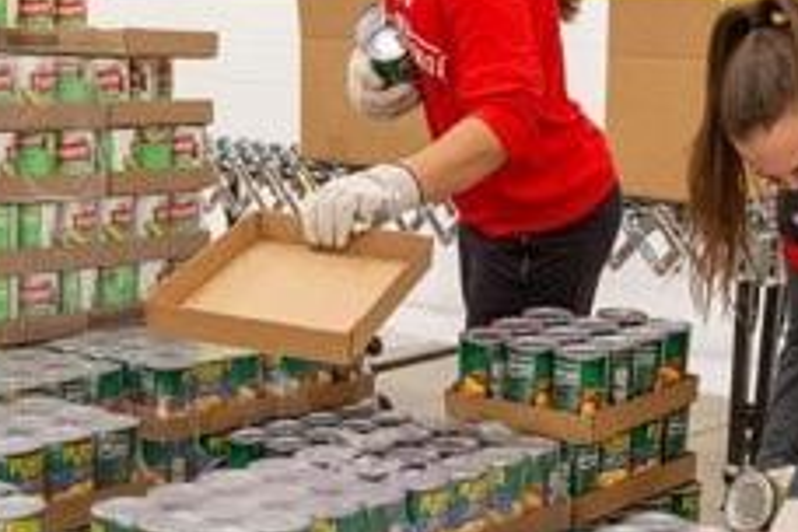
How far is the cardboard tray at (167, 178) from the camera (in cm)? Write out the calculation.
Endpoints: (106, 184), (216, 177)
True size: about 22.8 cm
Apparent size = sqrt((216 - 106)^2 + (184 - 177)^2) = 110 px
Focal length: about 1650 px
Depth = focal length * true size / apparent size = 1650 * 22.8 / 110 = 342.0 cm
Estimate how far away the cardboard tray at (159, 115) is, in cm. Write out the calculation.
Endpoints: (106, 114), (214, 112)
True size: about 22.2 cm
Apparent size = sqrt((214 - 106)^2 + (114 - 112)^2) = 108 px
Depth = focal length * true size / apparent size = 1650 * 22.2 / 108 = 339.2 cm
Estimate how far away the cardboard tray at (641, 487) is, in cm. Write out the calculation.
Endpoints: (569, 515), (697, 470)
True size: about 21.5 cm
Apparent size = sqrt((697 - 569)^2 + (515 - 470)^2) = 136 px
Depth = focal length * true size / apparent size = 1650 * 21.5 / 136 = 260.8 cm
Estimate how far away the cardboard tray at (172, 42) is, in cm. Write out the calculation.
Endpoints: (127, 43), (220, 44)
True size: about 19.2 cm
Apparent size = sqrt((220 - 127)^2 + (44 - 43)^2) = 93 px
Depth = focal length * true size / apparent size = 1650 * 19.2 / 93 = 340.6 cm
